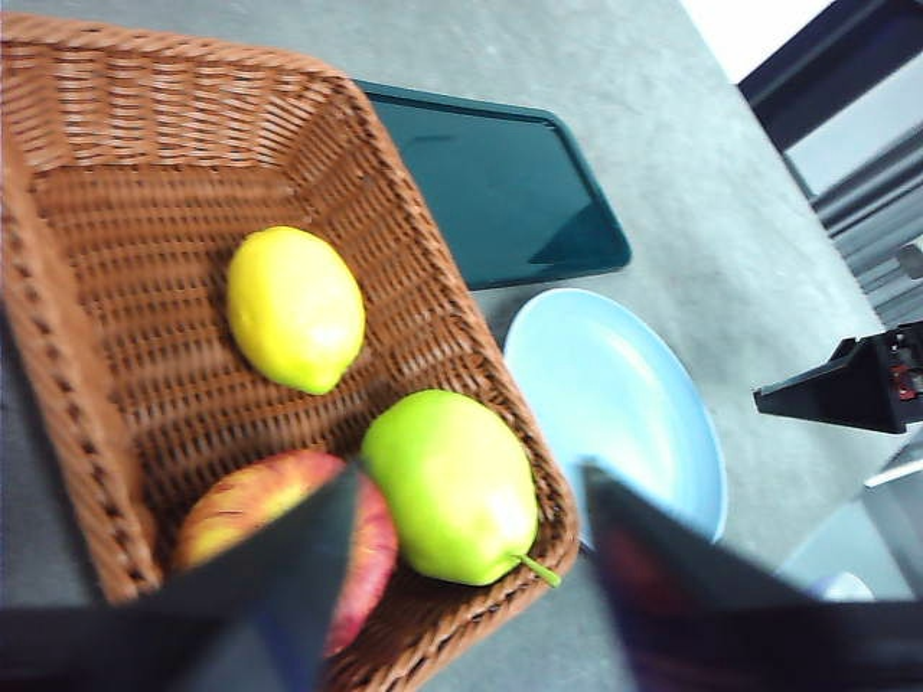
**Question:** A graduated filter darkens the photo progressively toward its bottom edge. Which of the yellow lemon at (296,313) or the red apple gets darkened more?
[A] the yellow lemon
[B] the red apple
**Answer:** B

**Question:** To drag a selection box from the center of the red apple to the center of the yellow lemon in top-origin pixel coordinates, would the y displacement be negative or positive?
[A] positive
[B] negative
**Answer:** B

